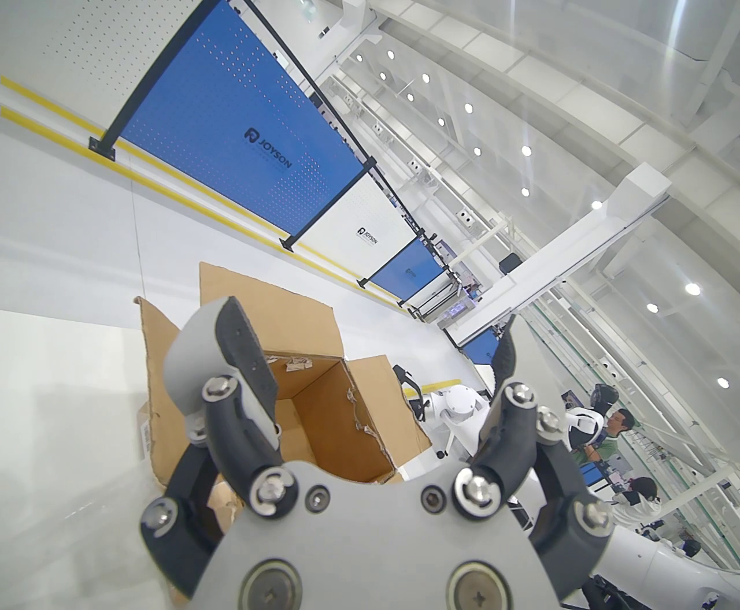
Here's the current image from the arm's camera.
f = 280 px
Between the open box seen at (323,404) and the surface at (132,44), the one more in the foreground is the open box seen at (323,404).
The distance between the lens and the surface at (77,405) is 31.3 cm.
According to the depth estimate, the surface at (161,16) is 117.0 cm from the camera.
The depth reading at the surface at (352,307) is 324.1 cm.
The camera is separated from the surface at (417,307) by 558.8 cm.
